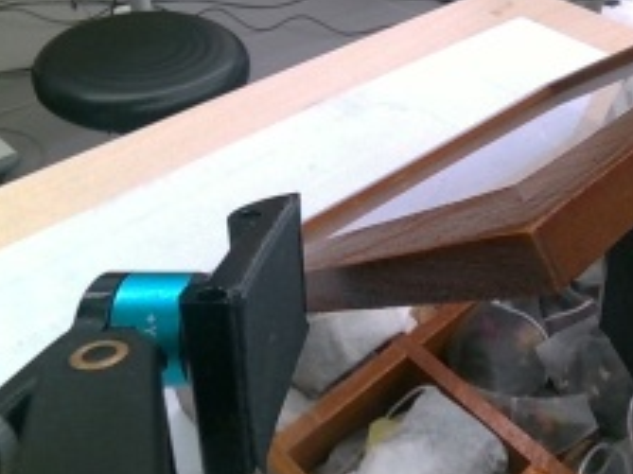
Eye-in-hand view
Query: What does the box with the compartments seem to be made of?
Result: It seems to be made of brown wood.
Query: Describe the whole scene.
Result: A black gripper with a shiny turquoise part reaches over a table with a white surface and a light wood edge. Beside it is an open brown box with divided compartments holding what look like tea bags. A round black stool and some loose cables are in the background.
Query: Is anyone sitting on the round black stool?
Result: No, it's empty.
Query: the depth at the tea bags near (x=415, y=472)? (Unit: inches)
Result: 7.5 in
